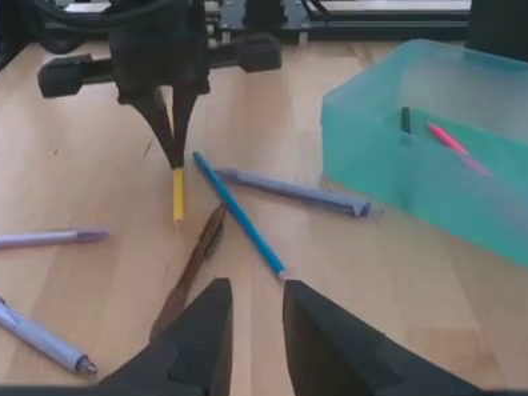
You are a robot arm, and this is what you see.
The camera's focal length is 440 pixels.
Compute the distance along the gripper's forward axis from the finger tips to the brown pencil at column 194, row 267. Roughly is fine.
7in

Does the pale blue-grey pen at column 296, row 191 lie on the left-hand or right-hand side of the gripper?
Right

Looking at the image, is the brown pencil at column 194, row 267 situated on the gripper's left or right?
Left

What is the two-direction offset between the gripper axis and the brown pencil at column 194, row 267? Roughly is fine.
Left 1in, then down 3in

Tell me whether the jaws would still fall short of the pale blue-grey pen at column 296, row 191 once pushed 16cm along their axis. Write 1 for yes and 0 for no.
1

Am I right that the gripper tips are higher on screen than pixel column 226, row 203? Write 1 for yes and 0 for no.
0

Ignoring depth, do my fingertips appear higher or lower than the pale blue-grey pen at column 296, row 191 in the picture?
Lower

